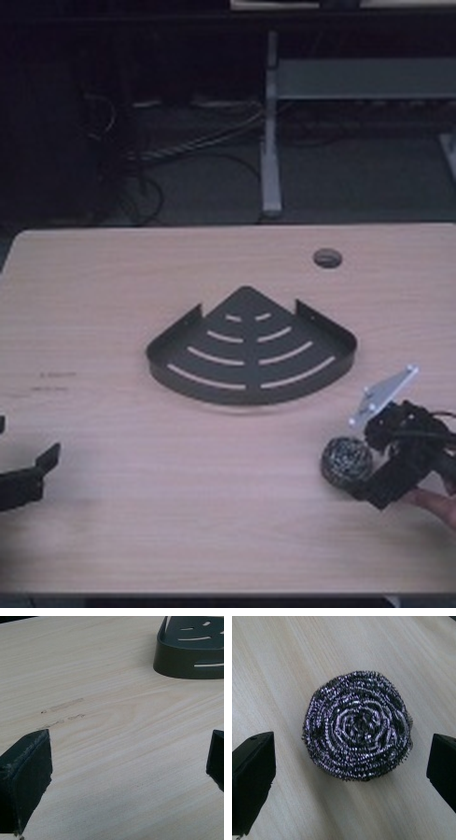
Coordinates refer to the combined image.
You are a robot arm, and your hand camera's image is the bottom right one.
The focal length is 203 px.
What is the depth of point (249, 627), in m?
0.150
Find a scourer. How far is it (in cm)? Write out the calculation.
Position in the image: (358, 732)
Endpoints: (336, 677), (375, 777)
Apparent span = √((375 - 336)² + (777 - 677)²) = 107 px
Actual span ≈ 5.4 cm
Depth = focal length · actual span / apparent span = 203 · 5.4 / 107 = 10.2 cm
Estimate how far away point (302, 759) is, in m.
0.136
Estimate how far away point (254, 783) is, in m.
0.075
